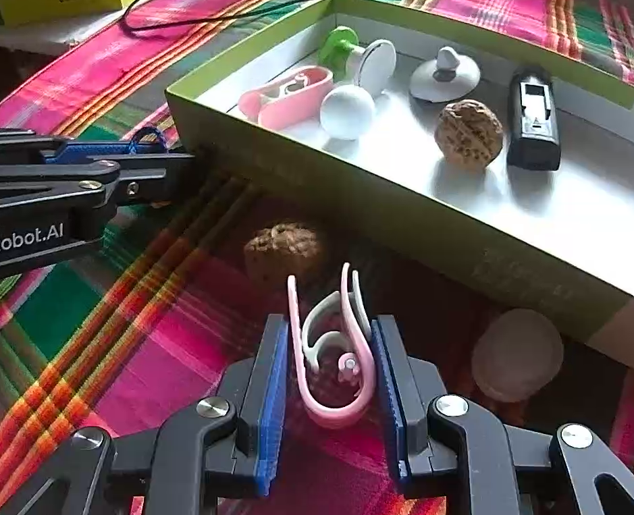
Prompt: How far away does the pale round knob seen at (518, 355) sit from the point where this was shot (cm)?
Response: Around 11.4 cm.

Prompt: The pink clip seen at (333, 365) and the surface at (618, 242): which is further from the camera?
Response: The surface at (618, 242) lies farther out.

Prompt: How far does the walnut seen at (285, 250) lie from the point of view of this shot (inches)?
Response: Around 5.2 in.

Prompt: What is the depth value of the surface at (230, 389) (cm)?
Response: 8.8 cm.

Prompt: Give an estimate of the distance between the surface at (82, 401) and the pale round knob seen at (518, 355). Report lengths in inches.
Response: Approximately 5.9 in.

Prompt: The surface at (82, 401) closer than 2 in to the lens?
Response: nope

